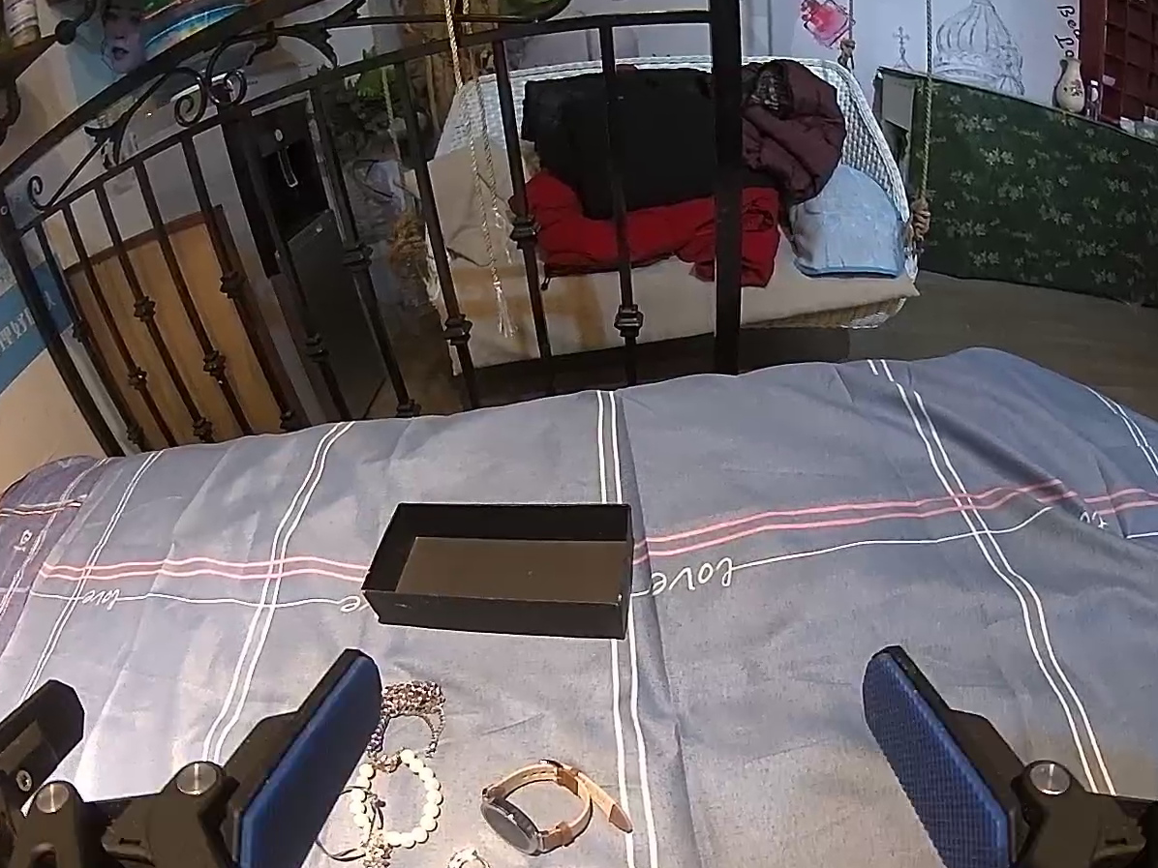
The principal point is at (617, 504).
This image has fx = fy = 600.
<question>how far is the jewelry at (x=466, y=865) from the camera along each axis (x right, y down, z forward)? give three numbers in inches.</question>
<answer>(-3.5, 8.9, 11.4)</answer>
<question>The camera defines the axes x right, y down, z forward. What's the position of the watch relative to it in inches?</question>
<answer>(-2.5, 8.0, 12.1)</answer>
